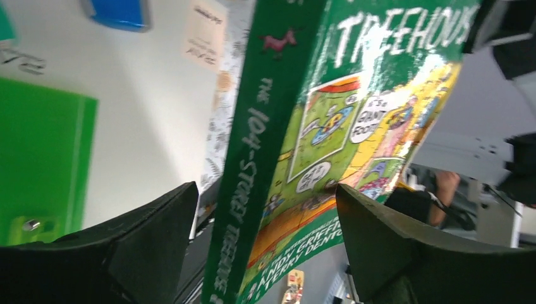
Input: An instruction says 'move ___ from the book at (352, 63) to reach the green folder at (47, 115)' in the camera's view. Which word would make it wrong, right or left? Return JSON.
Output: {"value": "right"}
Input: Hit the book at (352, 63) from its left side, as seen in the image: would it move toward the picture's middle? Return JSON.
Output: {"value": "no"}
Input: For the green folder at (47, 115) to stay on its side of the gripper but get farther away, must it move left or right in the camera's view? Return JSON.
Output: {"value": "left"}
